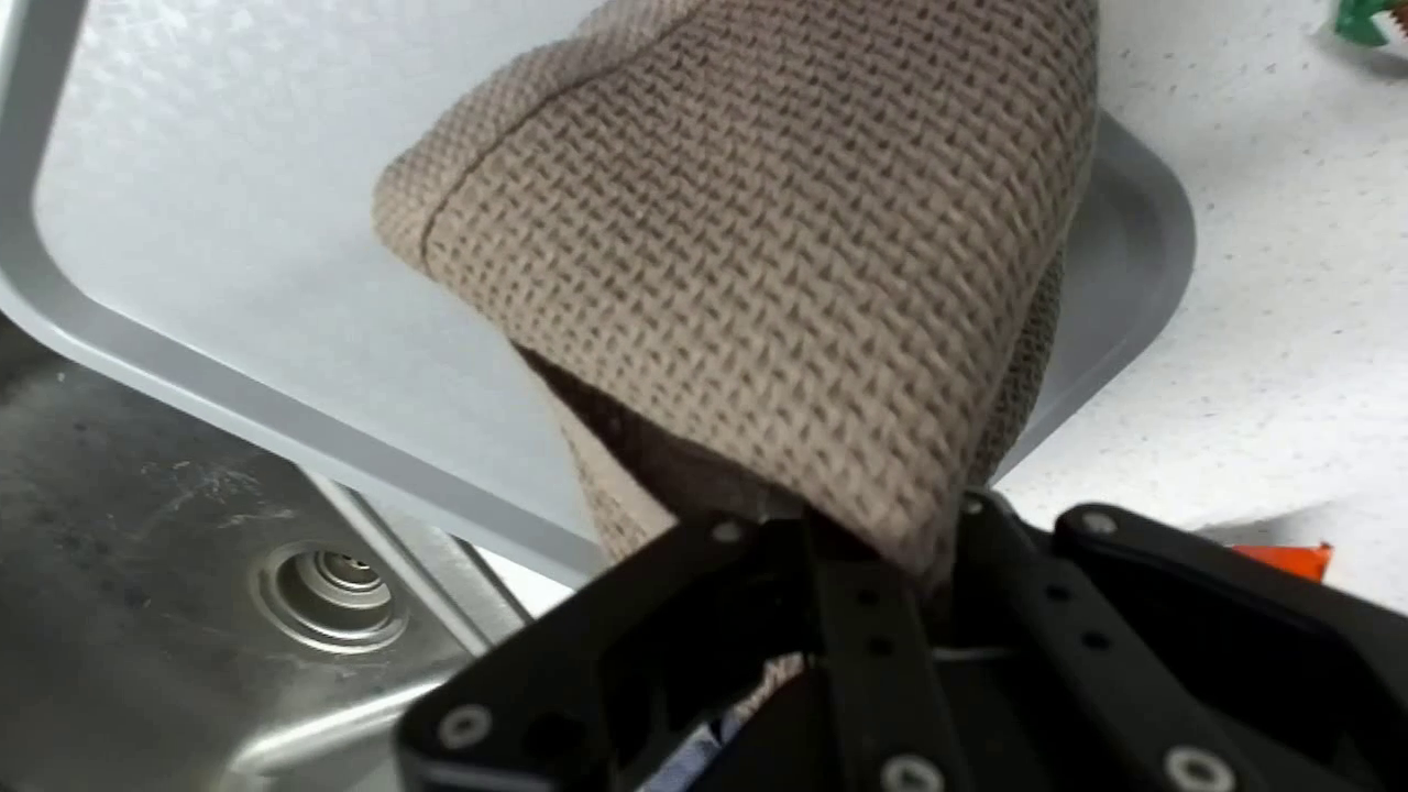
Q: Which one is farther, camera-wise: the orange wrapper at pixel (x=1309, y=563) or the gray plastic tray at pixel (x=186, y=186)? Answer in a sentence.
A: The orange wrapper is more distant.
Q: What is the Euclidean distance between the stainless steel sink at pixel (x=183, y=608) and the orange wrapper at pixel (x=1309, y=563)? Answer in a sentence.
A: I'd say 28.4 inches.
